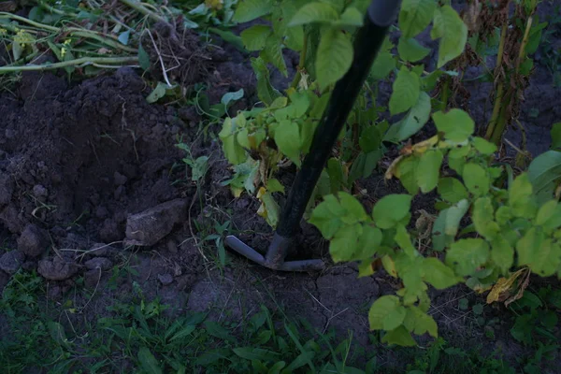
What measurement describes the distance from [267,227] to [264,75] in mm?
644

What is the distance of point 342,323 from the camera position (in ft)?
7.13

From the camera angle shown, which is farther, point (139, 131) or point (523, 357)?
point (139, 131)

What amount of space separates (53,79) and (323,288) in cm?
154

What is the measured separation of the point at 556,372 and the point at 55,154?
210 centimetres

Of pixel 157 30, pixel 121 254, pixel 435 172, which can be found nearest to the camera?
pixel 435 172

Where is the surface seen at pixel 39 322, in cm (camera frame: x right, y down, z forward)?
(-86, 48, 213)

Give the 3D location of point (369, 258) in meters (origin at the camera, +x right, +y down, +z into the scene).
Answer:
(0.24, 0.19, 1.62)

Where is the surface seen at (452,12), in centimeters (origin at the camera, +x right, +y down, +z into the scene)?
(41, -42, 142)

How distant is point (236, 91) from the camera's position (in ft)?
9.16

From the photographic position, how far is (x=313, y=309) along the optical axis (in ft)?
7.23

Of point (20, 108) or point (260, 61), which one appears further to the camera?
point (20, 108)

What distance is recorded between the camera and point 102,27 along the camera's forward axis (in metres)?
2.95

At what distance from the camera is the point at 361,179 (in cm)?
242

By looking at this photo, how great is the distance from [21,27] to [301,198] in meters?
1.85

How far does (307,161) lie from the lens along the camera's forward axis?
177 cm

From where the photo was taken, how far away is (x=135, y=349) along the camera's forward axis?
2.08m

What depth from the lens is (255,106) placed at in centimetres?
272

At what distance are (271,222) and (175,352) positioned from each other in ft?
1.82

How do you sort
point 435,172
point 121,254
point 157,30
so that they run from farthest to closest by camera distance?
point 157,30 → point 121,254 → point 435,172

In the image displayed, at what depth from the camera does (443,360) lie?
6.84 ft

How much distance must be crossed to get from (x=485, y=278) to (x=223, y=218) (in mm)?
1028

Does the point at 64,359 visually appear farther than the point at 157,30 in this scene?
No
